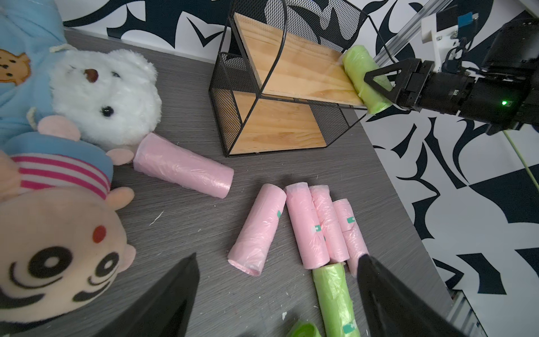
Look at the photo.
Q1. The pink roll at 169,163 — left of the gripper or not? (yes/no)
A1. Yes.

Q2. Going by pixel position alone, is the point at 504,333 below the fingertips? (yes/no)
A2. Yes.

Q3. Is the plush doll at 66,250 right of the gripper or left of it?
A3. Looks like left.

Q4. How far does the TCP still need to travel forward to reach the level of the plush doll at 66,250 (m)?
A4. Around 0.044 meters forward.

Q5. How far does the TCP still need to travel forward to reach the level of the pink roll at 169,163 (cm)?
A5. About 17.8 centimeters.

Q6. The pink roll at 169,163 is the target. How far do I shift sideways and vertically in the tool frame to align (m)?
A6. To line the gripper up with the pink roll at 169,163 in its own frame, it should move 0.151 meters left and 0.035 meters down.

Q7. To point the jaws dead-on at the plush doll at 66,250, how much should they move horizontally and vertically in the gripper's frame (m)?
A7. It's 0.170 meters left and 0.042 meters down in the gripper's frame.

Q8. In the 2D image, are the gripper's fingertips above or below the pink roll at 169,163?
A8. In the 2D image, the gripper's fingertips are below the pink roll at 169,163.

